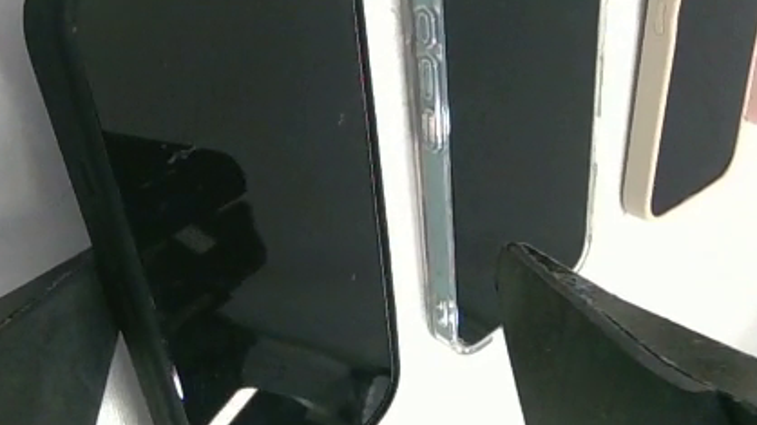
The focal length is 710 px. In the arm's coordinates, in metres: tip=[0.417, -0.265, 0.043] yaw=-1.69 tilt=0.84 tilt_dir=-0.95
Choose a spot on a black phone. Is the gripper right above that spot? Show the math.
Black phone: at (230, 219)
Spot straight below the gripper: (274, 238)
Offset right in the picture ≈ -0.012 m
Offset up in the picture ≈ 0.008 m
Picture right, in the arm's axes = (cos(yaw), sin(yaw)) = (cos(-1.69), sin(-1.69)) = (-0.119, -0.993)
Picture up, in the arm's axes = (-sin(yaw), cos(yaw)) = (0.993, -0.119)
Move = offset right × picture right + offset up × picture up = -0.012 × (-0.119, -0.993) + 0.008 × (0.993, -0.119) = (0.009, 0.011) m
Goal = tip + move = (0.417, -0.265) + (0.009, 0.011) = (0.426, -0.254) m
Distance to move = √(0.009² + 0.011²) = 0.014 m
Lined up (within 0.02 m)? 0.014 < 0.02, so yes
